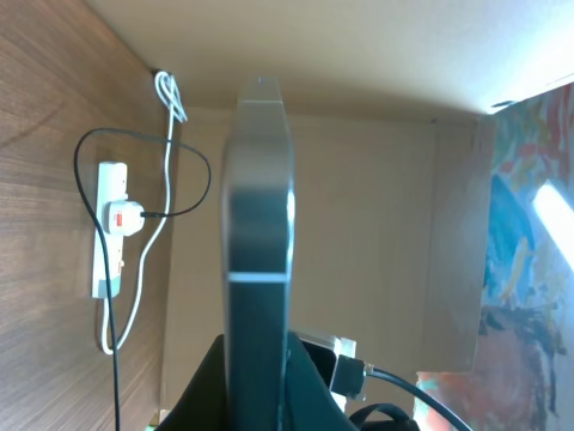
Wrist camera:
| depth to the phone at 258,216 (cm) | 5 |
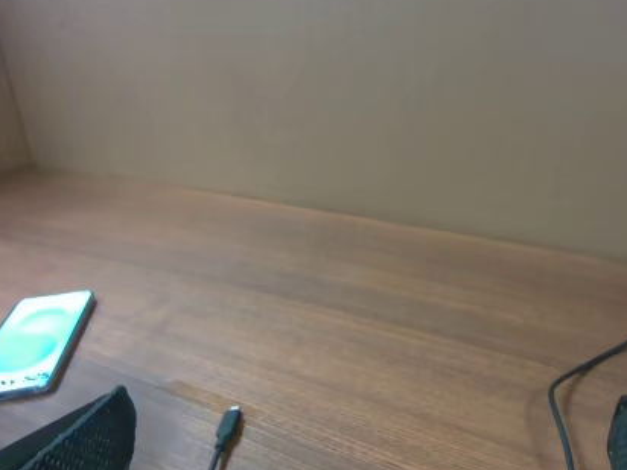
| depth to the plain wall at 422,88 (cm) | 59 |
